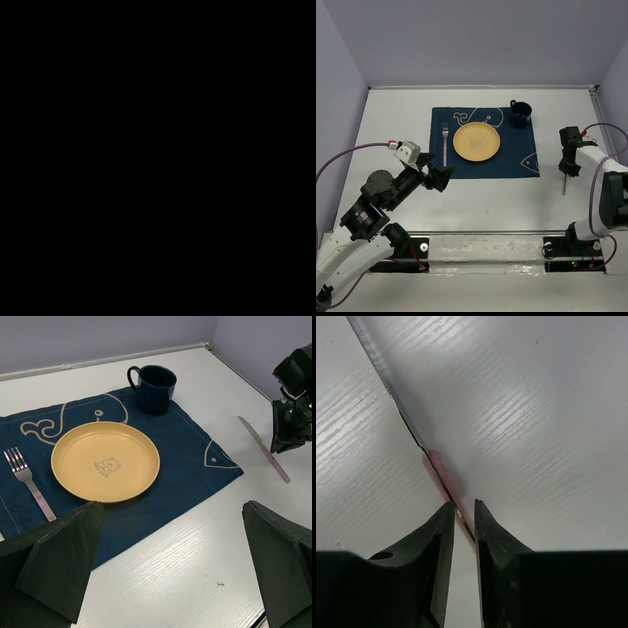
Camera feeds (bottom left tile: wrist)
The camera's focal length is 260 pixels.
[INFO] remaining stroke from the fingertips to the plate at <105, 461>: 10.1 in
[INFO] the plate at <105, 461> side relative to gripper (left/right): left
